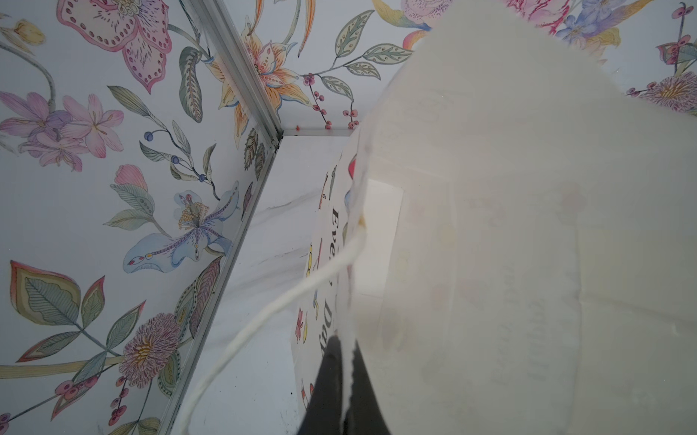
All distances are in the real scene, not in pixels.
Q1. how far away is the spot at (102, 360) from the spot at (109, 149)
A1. ~24.2 centimeters

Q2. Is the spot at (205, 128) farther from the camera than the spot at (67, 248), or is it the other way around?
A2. the spot at (205, 128)

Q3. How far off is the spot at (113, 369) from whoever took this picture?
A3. ~32.2 centimeters

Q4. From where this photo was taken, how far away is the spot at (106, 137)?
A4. ~28.7 centimeters

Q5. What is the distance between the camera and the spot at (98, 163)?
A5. ~28.3 centimeters

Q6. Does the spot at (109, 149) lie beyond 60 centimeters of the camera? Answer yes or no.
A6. no

